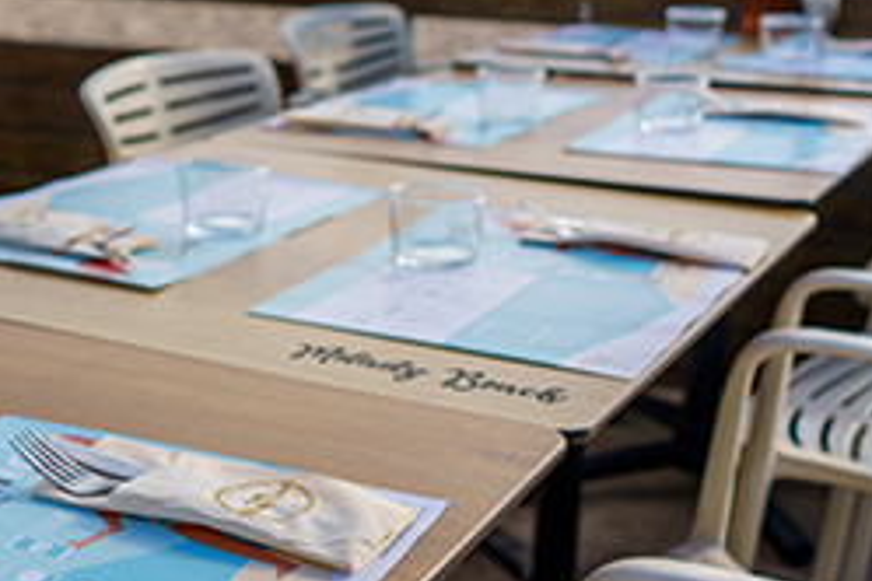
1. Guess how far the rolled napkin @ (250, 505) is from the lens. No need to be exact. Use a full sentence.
In camera coordinates, the rolled napkin @ (250, 505) has a depth of 108 cm.
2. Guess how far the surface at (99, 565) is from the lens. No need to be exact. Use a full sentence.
In camera coordinates, the surface at (99, 565) has a depth of 105 cm.
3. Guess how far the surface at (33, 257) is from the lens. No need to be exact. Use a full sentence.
In camera coordinates, the surface at (33, 257) has a depth of 156 cm.
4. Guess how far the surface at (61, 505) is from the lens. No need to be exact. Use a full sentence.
In camera coordinates, the surface at (61, 505) has a depth of 111 cm.
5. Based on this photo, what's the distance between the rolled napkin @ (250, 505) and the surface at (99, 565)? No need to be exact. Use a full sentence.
The segment joining the rolled napkin @ (250, 505) and the surface at (99, 565) has a length of 10 cm.
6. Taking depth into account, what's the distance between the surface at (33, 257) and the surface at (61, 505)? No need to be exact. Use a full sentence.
As the crow flies, the surface at (33, 257) to the surface at (61, 505) is 49 cm.
